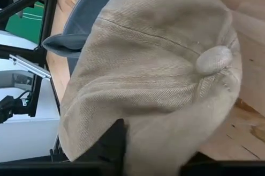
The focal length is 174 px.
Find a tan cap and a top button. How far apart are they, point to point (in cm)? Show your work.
Tan cap: at (157, 79), depth ≈ 9.8 cm
Top button: at (214, 58), depth ≈ 8.7 cm
Difference across the image ≈ 2.7 cm
Depth difference = 9.8 - 8.7 = 1.1 cm
Total distance = √(difference across the image² + depth difference²) = √(2.7² + 1.1²) = 2.9 cm
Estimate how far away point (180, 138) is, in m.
0.075
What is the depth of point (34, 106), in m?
0.726
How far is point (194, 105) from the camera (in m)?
0.085
